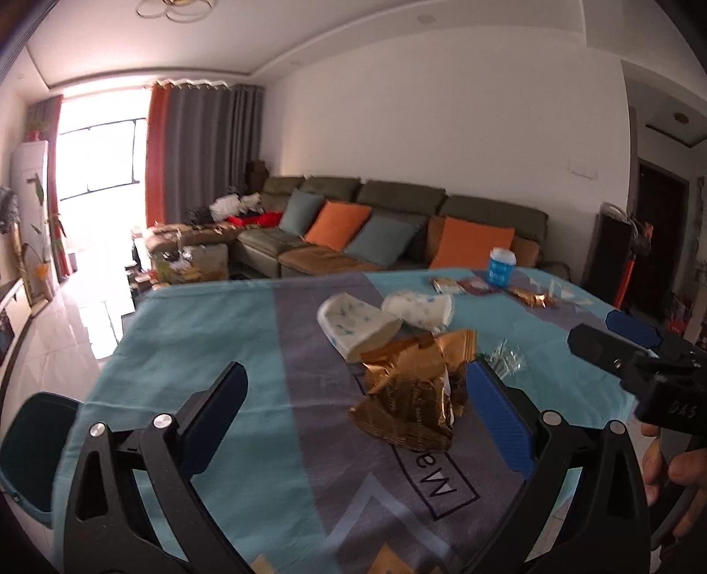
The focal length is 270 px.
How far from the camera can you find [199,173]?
2.990m

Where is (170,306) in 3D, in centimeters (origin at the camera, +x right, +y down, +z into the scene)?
(-26.0, 2.8, 31.6)

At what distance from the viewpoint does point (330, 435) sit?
0.591ft

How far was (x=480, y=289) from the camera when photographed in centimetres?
47.9

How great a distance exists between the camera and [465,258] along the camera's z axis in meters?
1.379

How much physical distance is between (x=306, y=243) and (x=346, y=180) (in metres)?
0.725

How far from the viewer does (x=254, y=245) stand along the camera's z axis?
2.039 meters

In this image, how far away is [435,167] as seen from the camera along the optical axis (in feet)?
6.106

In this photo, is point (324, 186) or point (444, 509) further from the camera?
point (324, 186)

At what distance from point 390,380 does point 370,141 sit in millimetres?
2450

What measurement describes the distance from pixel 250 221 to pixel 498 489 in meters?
2.745

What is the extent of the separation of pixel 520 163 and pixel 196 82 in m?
3.888

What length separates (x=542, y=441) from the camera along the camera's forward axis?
5.3cm

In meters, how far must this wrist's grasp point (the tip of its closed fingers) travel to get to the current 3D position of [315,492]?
0.098

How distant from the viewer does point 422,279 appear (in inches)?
19.75

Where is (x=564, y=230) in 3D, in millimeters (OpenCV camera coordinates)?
(1353, -363, 1350)

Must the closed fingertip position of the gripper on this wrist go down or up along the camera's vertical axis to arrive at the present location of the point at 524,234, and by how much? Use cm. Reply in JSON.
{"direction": "up", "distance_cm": 33.9}

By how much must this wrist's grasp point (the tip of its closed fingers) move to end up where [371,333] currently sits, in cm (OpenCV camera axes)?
(1.6, 1.2, 14.0)

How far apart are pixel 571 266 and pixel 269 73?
154.45 inches

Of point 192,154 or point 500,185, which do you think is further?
point 192,154

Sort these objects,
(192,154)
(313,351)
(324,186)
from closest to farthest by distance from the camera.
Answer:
(313,351) → (324,186) → (192,154)

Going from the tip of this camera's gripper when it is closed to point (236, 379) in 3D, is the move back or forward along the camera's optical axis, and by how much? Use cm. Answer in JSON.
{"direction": "back", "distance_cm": 3.9}

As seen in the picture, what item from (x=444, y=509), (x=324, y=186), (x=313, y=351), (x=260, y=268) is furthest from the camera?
(x=324, y=186)

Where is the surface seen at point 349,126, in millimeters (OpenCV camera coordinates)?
(-64, -1570, 2319)

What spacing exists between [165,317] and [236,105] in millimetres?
4018

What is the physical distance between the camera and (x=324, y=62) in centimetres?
232.6
